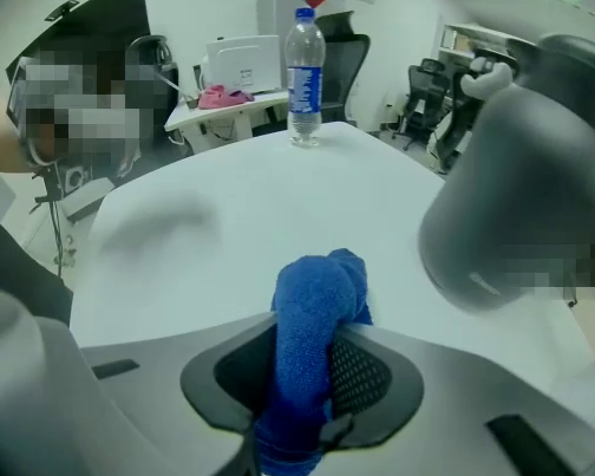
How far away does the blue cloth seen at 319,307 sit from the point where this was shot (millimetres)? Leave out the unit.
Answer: 86
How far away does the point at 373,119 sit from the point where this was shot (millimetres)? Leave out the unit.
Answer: 1985
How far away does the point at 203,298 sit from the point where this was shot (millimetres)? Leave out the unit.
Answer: 153
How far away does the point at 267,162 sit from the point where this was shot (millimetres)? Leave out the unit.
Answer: 287
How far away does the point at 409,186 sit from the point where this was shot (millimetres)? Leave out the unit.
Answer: 235
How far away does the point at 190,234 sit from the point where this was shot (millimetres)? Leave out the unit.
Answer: 199
